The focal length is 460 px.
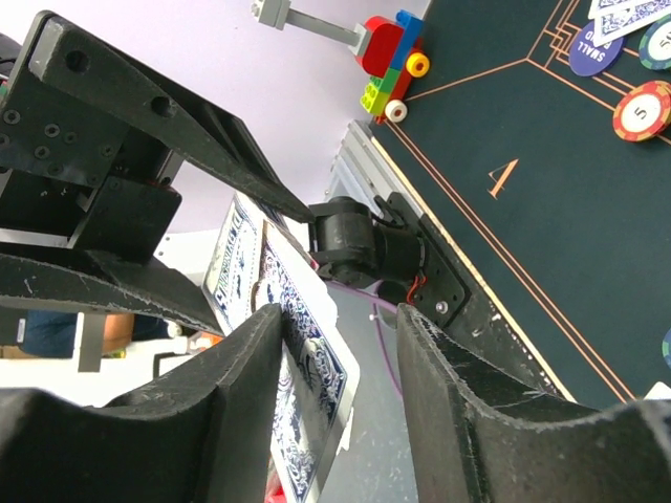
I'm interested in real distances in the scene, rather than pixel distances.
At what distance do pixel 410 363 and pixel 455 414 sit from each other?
4.5 centimetres

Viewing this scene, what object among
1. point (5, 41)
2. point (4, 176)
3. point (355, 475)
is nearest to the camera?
point (4, 176)

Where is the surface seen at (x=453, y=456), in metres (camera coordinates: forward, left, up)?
(0.070, -0.018, -0.032)

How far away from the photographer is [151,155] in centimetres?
22.1

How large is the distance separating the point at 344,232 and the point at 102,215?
0.281m

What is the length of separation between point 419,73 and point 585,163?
0.905 feet

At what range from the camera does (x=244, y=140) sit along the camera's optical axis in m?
0.220

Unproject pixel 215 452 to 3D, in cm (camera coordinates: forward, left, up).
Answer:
(6.7, 1.8, -3.0)

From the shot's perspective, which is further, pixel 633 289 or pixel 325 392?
pixel 633 289

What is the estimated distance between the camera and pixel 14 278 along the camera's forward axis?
0.185 meters

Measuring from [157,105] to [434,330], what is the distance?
144mm

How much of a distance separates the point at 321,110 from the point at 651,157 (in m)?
0.490

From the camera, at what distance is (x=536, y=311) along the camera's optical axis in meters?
0.400

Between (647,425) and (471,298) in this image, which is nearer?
(647,425)

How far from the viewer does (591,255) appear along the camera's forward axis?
0.359 meters

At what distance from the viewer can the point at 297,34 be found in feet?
2.067

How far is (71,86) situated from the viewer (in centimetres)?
16.5

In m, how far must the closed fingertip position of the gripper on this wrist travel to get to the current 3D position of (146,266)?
0.134

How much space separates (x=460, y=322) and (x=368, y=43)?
34.7cm

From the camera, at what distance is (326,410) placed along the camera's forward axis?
115 mm

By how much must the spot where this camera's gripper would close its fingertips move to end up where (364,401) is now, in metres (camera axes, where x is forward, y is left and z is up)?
(0.478, -0.039, -0.180)

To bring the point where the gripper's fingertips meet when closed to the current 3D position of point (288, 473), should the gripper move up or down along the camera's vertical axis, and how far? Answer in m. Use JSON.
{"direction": "down", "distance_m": 0.036}

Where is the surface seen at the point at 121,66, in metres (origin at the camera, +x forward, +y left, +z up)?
(0.172, 0.081, 0.069)

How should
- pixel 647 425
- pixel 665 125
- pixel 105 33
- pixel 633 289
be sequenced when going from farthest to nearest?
1. pixel 105 33
2. pixel 633 289
3. pixel 665 125
4. pixel 647 425

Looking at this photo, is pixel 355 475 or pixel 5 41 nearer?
pixel 5 41

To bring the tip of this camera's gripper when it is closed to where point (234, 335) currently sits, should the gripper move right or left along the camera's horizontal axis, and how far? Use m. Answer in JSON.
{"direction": "left", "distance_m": 0.025}

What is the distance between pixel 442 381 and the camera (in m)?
0.082
